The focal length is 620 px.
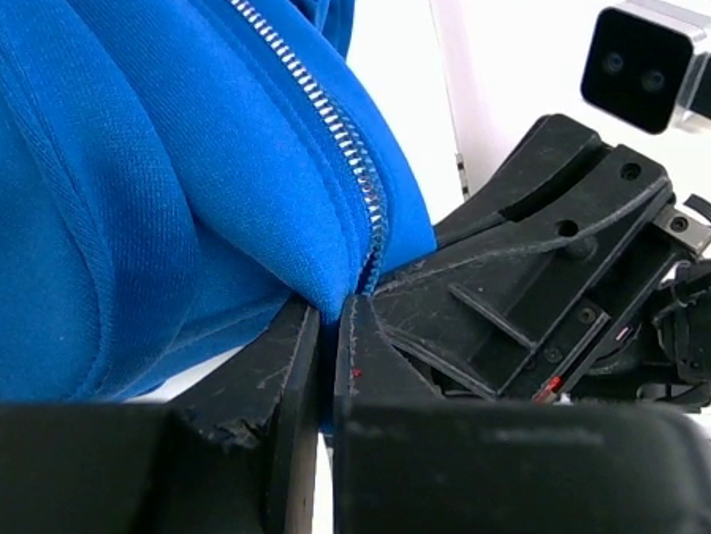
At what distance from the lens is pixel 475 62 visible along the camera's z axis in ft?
2.392

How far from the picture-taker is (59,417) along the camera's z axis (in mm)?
34

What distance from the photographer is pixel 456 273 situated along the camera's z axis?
0.204 metres

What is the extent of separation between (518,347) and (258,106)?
130mm

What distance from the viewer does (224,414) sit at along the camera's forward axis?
7.7 centimetres

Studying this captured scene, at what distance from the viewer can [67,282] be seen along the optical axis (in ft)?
0.426

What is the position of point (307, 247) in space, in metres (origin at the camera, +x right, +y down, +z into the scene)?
(-0.010, -0.004, 0.127)

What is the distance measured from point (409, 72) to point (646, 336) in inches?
16.18

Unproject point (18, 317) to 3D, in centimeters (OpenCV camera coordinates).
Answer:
(-7.1, 1.1, 13.1)

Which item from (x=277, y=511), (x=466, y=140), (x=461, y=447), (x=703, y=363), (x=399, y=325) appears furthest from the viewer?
(x=466, y=140)

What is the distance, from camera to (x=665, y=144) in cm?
63.9

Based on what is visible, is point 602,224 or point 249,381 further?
point 602,224

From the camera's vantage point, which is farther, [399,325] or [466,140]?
[466,140]

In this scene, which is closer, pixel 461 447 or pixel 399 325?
pixel 461 447

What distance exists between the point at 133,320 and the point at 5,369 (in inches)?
1.11

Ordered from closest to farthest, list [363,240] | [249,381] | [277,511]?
[277,511], [249,381], [363,240]

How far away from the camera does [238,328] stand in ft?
0.499

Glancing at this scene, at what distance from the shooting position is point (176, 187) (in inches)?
5.08

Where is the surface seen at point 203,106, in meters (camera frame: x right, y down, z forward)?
(-0.032, -0.033, 0.128)

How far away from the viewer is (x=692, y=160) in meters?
0.630

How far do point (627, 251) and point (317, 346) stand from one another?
0.160m

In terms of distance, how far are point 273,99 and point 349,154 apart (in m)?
0.021

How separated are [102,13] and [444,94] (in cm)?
58.9
